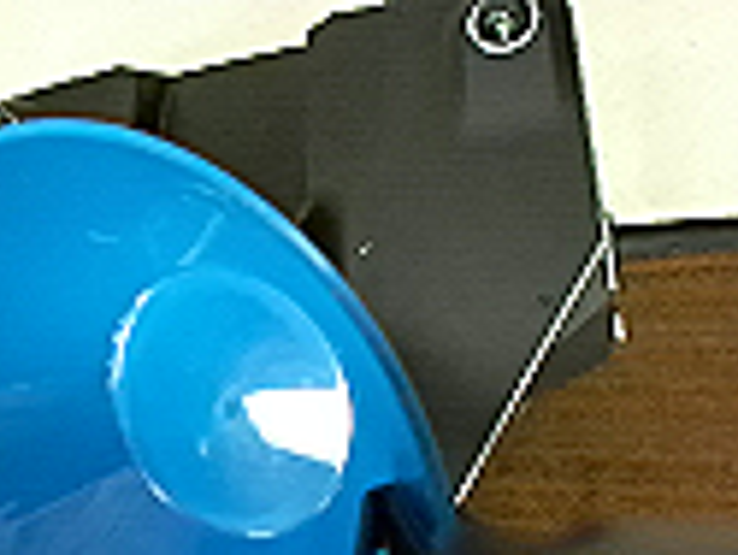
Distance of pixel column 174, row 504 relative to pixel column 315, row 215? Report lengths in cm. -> 29.0 centimetres
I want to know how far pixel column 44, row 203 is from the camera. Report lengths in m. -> 0.149 metres
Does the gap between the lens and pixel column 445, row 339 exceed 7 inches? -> yes
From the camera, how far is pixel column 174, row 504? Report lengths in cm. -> 18.7 centimetres
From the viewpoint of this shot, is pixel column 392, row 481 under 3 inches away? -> no
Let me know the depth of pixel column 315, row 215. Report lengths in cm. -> 44.3 centimetres
